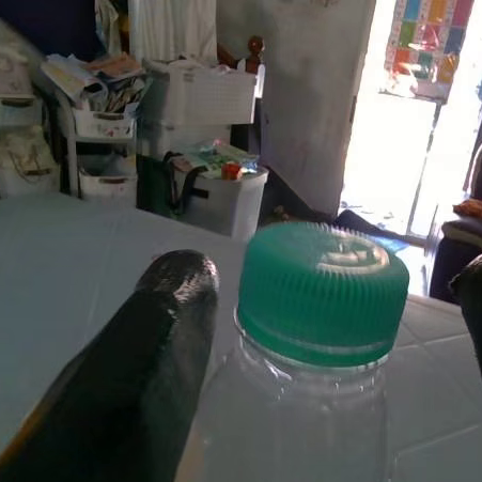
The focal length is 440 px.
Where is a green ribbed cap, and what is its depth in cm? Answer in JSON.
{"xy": [324, 295], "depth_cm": 8.0}
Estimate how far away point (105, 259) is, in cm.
55.1
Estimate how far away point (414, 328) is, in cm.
50.1
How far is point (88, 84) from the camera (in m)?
1.358
